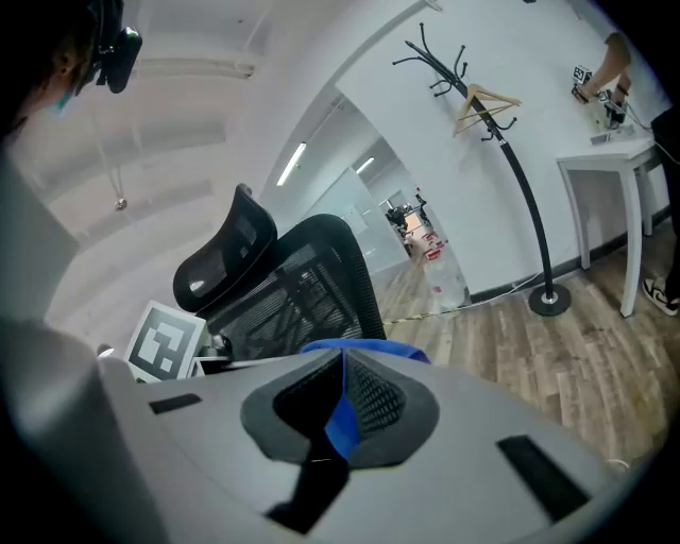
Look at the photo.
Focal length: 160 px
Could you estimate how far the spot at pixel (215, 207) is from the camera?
3.11 metres
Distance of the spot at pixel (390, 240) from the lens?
3.32 metres
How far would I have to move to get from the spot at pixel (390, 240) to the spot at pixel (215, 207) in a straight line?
4.18 metres
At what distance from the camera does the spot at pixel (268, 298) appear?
0.30 metres
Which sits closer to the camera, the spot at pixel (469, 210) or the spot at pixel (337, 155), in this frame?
the spot at pixel (469, 210)
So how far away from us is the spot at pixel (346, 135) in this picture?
2.65 metres
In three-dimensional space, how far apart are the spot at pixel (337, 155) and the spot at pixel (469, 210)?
3.08 metres
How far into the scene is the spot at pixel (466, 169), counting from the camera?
0.76 metres
